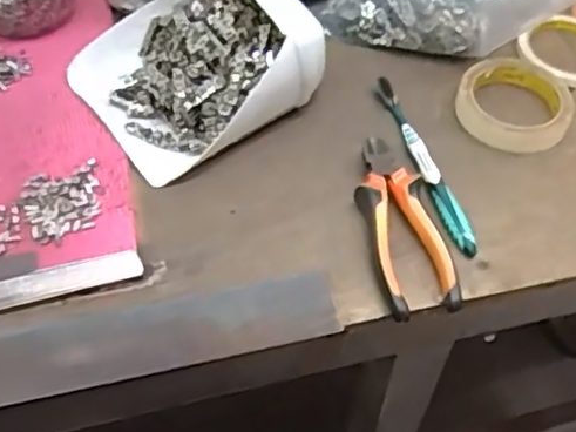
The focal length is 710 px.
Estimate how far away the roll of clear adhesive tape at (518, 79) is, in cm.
61.6
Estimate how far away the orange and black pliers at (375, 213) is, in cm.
52.1
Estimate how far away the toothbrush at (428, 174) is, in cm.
56.7
